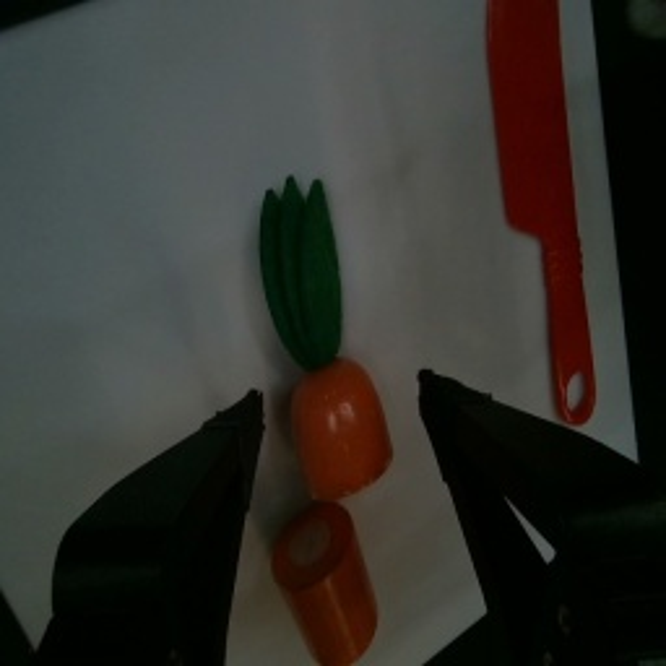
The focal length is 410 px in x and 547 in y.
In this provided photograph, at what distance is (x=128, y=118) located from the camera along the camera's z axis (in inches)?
6.02

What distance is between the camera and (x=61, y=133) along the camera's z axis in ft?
0.486

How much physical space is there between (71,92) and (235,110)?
0.058 meters

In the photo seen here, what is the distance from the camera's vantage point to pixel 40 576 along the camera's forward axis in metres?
0.170

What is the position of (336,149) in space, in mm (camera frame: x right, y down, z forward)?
(1, -60, 175)

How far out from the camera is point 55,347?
15.8 centimetres

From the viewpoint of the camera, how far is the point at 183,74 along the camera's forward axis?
15.6cm

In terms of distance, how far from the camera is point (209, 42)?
0.518 feet

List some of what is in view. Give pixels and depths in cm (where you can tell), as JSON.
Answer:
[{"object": "white cutting board", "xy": [131, 212], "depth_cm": 15.6}, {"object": "red knife", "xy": [542, 196]}]

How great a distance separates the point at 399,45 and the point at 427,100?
22 mm

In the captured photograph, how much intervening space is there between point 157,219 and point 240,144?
4.0cm

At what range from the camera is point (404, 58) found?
179mm

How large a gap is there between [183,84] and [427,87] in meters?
0.105

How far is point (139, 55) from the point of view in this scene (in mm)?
152

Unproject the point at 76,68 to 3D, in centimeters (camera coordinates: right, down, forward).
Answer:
(-9.4, -7.3, 14.7)
